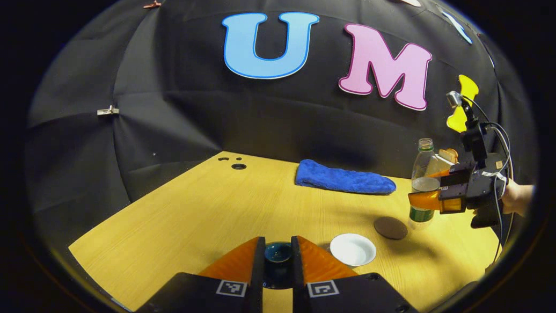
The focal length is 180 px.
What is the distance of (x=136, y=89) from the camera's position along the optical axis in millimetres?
470

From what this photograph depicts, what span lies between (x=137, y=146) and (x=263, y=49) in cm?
64.3

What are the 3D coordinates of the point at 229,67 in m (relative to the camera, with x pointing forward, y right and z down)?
(0.504, -0.163, -0.351)

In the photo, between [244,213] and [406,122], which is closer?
[244,213]

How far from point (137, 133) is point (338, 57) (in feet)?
2.677

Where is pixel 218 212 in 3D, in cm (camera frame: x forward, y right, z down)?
(33.8, -12.8, 13.8)

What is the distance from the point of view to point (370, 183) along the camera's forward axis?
503 millimetres

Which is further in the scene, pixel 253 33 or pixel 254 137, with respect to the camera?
pixel 254 137

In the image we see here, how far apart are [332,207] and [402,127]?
419 mm

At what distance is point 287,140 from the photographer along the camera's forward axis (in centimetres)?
63.3

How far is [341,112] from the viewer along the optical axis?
53.4 centimetres

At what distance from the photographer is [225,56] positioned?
1.591 feet

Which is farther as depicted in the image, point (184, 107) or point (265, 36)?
point (184, 107)

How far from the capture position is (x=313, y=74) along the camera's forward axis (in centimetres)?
49.1

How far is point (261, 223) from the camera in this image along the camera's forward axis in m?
0.328

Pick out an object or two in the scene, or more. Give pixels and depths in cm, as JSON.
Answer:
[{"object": "dark round coaster", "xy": [390, 227], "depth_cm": 30.6}, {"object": "blue cloth", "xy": [344, 180], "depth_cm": 54.8}, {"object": "small dark blue lid", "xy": [278, 254], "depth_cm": 11.2}, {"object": "desk", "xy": [189, 216], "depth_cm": 30.5}, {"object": "white dish", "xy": [353, 249], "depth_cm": 21.7}]

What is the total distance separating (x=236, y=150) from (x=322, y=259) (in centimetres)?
65.4

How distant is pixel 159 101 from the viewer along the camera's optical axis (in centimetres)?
56.6
